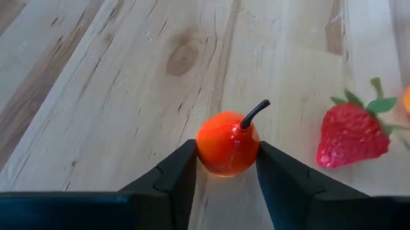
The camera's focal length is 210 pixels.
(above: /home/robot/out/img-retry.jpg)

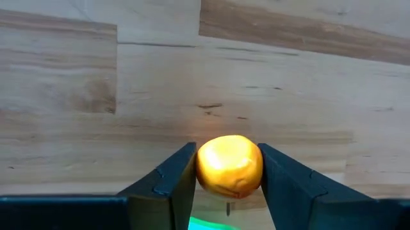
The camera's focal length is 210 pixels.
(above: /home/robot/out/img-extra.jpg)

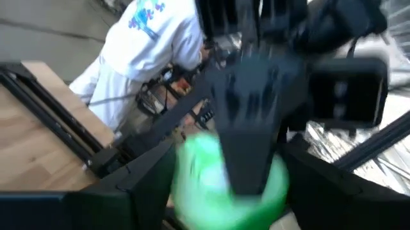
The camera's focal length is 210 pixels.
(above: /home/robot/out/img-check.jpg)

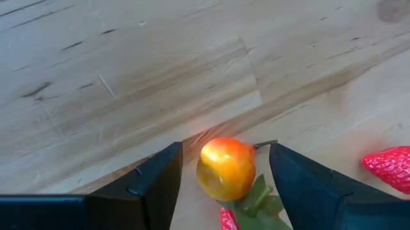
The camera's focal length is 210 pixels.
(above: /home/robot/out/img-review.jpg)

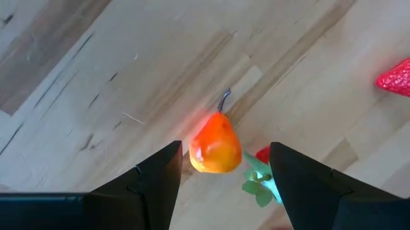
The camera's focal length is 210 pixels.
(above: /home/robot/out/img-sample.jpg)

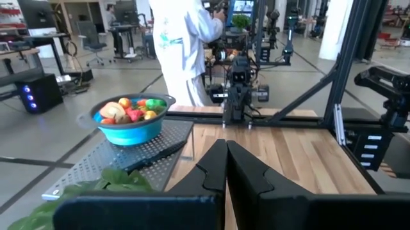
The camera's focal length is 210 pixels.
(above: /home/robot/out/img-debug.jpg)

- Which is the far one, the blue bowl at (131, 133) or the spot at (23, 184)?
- the spot at (23, 184)
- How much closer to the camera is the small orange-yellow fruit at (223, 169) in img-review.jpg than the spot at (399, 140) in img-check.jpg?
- 14.3 inches
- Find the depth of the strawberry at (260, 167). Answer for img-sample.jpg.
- 5.5 inches
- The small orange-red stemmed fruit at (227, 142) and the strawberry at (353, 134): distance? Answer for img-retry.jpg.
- 2.5 inches
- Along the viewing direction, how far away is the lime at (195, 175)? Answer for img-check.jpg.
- 3.6 inches
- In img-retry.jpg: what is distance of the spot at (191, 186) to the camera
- 3.4 inches
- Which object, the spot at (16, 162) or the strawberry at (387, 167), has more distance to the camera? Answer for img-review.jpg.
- the strawberry at (387, 167)
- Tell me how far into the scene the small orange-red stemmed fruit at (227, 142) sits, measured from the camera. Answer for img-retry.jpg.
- 3.6 inches
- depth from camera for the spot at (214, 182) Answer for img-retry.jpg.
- 4.2 inches
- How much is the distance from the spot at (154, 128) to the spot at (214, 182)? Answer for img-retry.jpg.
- 1.7 inches
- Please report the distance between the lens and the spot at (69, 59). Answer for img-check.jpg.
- 97.8 inches
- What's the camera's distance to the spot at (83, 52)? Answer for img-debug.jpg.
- 202.8 inches
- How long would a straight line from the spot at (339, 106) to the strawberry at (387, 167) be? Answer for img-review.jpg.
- 2.1 inches
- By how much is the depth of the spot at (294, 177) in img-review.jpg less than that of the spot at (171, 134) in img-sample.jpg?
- 2.0 inches
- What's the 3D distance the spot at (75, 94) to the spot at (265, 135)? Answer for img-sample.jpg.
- 4.7 inches
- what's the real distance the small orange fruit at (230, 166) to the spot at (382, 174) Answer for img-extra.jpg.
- 5.6 inches
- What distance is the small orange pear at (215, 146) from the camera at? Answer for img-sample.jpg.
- 4.3 inches
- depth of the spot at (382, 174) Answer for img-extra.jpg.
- 6.0 inches
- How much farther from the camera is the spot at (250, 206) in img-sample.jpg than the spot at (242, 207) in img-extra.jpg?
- 1.4 inches
